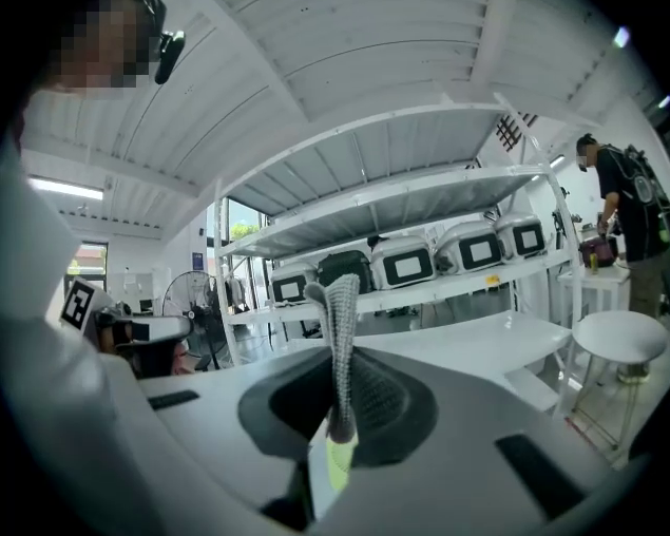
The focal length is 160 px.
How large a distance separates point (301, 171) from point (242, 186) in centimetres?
41.8

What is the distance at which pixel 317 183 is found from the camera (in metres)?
1.127

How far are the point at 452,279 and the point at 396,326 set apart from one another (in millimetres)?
1996

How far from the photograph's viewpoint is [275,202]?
49.65 inches

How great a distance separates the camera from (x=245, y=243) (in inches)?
31.92

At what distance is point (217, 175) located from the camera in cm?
176.6

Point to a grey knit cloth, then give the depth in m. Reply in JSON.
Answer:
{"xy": [340, 316], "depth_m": 0.100}

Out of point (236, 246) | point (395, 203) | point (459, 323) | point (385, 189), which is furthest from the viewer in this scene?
point (459, 323)

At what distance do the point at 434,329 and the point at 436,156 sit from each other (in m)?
1.300

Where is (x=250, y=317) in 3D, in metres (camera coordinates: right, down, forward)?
(-0.457, 0.265, 0.784)

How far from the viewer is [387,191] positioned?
0.573m

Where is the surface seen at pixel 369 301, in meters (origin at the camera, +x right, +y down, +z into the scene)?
(0.133, 0.128, 0.590)

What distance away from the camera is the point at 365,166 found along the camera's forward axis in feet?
3.271

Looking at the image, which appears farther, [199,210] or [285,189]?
[199,210]

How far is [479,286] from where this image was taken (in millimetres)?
456

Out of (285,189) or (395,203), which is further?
(285,189)

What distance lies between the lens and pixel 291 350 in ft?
3.729

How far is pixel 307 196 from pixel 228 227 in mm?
4532
